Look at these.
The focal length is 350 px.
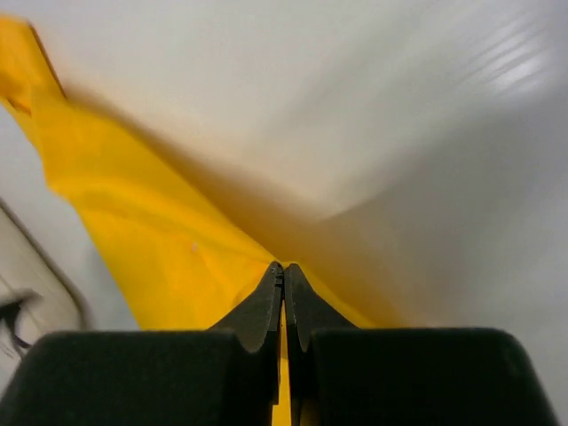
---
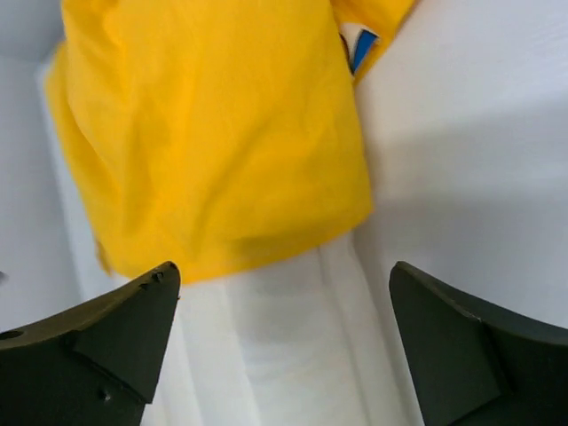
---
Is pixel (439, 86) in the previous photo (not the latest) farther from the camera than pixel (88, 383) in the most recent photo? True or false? True
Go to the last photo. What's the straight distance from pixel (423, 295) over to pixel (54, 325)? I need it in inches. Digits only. 4.1
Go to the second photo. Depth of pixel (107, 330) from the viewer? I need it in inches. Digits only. 3.5
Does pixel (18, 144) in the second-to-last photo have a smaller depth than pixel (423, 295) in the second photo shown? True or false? False
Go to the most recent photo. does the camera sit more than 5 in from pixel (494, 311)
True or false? False
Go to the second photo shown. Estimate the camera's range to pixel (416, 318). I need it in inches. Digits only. 4.6
